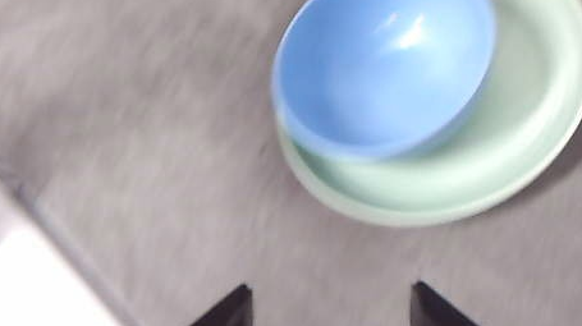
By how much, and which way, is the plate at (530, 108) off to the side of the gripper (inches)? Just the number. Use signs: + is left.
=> -4.8
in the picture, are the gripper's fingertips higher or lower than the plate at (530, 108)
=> lower
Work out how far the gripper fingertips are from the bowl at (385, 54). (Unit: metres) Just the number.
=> 0.296
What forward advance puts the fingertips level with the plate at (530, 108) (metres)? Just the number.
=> 0.232
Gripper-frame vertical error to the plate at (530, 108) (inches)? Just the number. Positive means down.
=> 0.9
